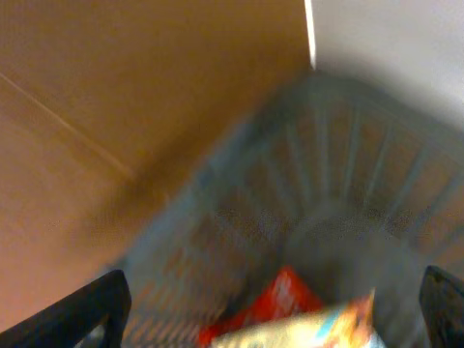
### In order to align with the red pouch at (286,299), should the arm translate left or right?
I'm going with right.

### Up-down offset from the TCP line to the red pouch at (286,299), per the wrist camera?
295 mm down in the tool frame.

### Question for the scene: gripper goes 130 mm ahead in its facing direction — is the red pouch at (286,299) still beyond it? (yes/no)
yes

